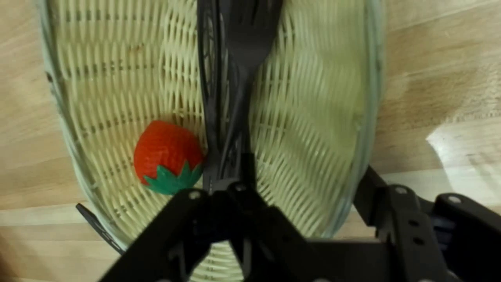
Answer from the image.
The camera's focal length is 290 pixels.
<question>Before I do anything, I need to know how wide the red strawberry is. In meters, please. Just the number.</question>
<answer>0.041</answer>
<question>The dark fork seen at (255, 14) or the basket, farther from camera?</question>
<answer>basket</answer>
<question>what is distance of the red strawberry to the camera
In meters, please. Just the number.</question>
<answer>0.163</answer>
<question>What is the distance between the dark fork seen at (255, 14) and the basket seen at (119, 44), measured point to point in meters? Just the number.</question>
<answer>0.084</answer>
